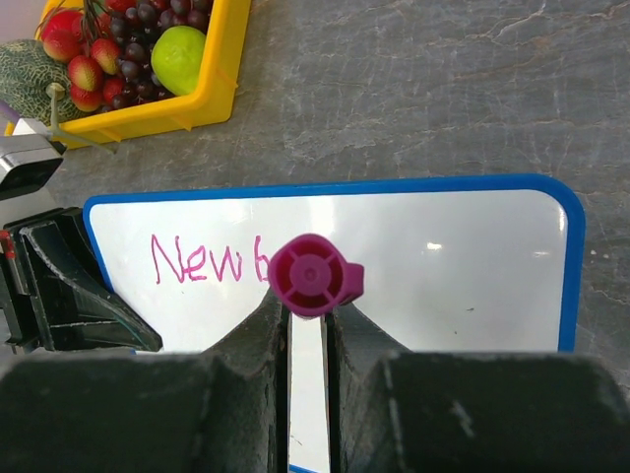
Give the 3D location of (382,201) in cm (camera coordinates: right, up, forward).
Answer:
(3.2, 1.6, 17.6)

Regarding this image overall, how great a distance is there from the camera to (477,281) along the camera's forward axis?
0.171m

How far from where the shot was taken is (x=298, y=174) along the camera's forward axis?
375mm

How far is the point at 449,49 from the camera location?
338mm

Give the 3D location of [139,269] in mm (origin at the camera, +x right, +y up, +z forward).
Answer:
(-122, -23, 270)

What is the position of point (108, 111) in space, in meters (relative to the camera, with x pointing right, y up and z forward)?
(-0.251, 0.154, 0.468)

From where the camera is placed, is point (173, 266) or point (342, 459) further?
point (173, 266)

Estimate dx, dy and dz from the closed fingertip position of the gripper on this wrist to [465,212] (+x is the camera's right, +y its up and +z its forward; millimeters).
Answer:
(66, 29, 13)

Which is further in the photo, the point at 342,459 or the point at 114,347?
the point at 114,347

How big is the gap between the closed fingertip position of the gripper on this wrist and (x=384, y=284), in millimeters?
57

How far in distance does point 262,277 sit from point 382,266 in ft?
0.242

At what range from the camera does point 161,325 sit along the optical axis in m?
0.282

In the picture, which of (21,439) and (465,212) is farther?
(465,212)

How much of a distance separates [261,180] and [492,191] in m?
0.273

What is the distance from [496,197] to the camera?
155mm

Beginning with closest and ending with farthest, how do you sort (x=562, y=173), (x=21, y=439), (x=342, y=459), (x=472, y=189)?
(x=21, y=439), (x=342, y=459), (x=472, y=189), (x=562, y=173)

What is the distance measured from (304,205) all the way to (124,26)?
1.379ft

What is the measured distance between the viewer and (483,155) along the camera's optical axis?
0.992ft

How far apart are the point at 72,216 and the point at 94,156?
294 mm

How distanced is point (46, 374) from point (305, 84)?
40.5cm

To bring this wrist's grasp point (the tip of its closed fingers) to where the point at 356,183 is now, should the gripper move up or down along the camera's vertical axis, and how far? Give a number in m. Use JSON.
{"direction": "up", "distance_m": 0.043}

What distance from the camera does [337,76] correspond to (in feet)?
1.264

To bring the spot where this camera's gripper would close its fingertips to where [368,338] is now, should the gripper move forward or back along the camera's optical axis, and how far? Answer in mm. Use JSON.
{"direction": "back", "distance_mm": 62}

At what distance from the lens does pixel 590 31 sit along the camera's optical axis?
0.955 feet

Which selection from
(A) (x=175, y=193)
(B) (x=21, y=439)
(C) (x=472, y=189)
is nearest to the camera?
(B) (x=21, y=439)

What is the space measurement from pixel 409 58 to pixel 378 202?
239 millimetres

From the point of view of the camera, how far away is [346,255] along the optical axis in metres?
0.195
